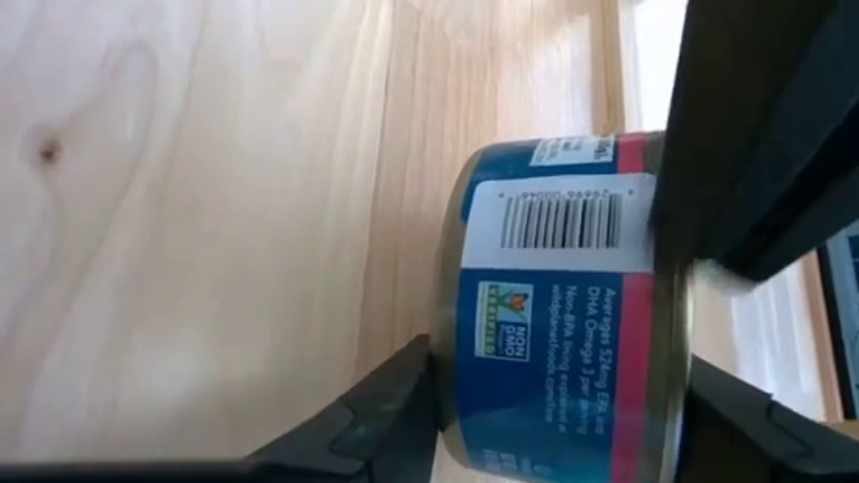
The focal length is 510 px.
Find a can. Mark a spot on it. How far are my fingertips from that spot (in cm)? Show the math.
Where the fingertips would meet: at (542, 365), depth ≈ 10.9 cm
Can: at (562, 313), depth ≈ 8.4 cm
Forward = object depth − fingertip depth = 8.4 − 10.9 = -2.5 cm
Right of the fingertips ≈ 0.1 cm
Down from the fingertips ≈ -1.3 cm
Total distance = √(forward² + right² + down²) = √((-2.5)² + 0.1² + (-1.3)²) = 2.8 cm
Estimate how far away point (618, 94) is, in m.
0.25
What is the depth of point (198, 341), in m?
0.10
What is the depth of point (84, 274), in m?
0.09
